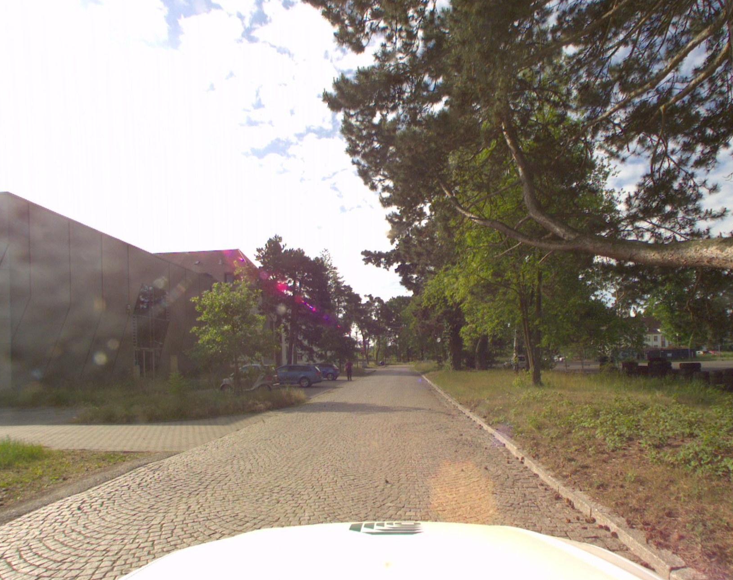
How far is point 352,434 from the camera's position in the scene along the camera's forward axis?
28.2 feet

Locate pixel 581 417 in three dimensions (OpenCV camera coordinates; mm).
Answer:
(4116, 2406, 7959)

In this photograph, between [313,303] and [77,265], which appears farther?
[313,303]

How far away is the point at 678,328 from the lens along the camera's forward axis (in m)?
13.2

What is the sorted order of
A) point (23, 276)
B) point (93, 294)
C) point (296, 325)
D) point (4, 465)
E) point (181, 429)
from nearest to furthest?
point (4, 465) → point (181, 429) → point (23, 276) → point (93, 294) → point (296, 325)

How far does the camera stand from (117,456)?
24.7 feet

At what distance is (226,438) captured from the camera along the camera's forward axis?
345 inches

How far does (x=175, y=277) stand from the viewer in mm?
38345

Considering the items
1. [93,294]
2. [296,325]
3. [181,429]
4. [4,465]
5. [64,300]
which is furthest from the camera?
[296,325]

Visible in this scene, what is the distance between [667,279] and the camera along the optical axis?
12.5 m

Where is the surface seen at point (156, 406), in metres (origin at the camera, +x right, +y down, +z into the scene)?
(-6.13, 3.37, 12.61)

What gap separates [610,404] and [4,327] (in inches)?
1040

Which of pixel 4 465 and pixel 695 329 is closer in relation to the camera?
pixel 4 465

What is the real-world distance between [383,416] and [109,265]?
85.4ft

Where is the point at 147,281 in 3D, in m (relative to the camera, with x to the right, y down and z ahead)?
(-16.51, -0.46, 33.96)

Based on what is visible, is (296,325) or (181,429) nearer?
(181,429)

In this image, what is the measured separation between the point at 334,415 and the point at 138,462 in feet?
19.4

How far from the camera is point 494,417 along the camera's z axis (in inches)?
386

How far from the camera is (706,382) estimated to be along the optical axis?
1363 cm

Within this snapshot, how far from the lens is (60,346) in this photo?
81.4ft

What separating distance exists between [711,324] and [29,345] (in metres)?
29.1

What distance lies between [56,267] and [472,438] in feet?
86.1

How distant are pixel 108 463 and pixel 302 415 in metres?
6.00
